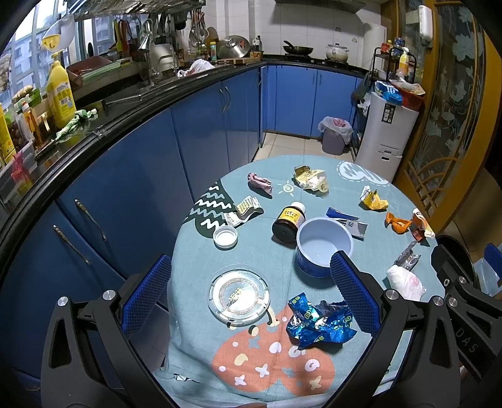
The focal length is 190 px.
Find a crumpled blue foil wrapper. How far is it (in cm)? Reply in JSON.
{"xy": [318, 321], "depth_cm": 19.6}
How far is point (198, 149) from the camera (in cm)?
65.3
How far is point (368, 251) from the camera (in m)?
0.288
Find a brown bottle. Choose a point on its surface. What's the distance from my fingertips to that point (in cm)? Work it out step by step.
Where the fingertips would meet: pixel (249, 252), depth ≈ 13.1 cm
Brown bottle: pixel (289, 221), depth ≈ 28.7 cm
Forward = object depth − fingertip depth = 28.7 − 13.1 = 15.6 cm
Right of the fingertips ≈ 5.9 cm
Down from the fingertips ≈ -0.5 cm
Distance = √(forward² + right² + down²) = √(15.6² + 5.9² + (-0.5)²) = 16.7 cm
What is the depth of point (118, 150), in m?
0.314
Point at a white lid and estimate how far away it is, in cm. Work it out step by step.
Location: (225, 236)
Edges: (213, 237), (237, 237)
Apparent size = 237 − 213 = 24 px
Physical size ≈ 4.1 cm
Depth = focal length × physical size / apparent size = 190 × 4.1 / 24 = 32.5 cm
